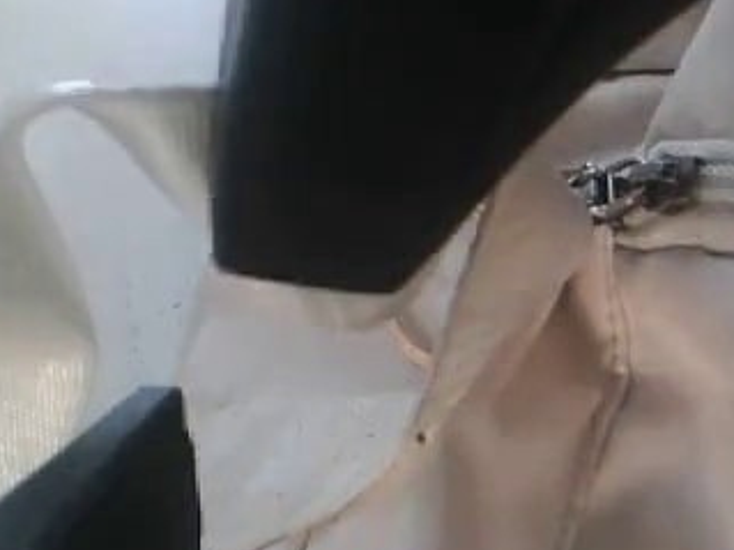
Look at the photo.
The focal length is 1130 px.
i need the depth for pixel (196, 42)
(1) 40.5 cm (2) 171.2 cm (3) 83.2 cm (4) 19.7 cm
(1) 40.5 cm

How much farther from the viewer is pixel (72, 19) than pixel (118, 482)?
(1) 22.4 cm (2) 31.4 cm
(2) 31.4 cm

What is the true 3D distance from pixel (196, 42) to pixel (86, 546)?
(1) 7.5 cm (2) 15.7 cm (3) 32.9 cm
(3) 32.9 cm

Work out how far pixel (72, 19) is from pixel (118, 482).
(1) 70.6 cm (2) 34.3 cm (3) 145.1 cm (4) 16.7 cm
(2) 34.3 cm

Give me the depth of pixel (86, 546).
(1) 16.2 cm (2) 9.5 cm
(2) 9.5 cm

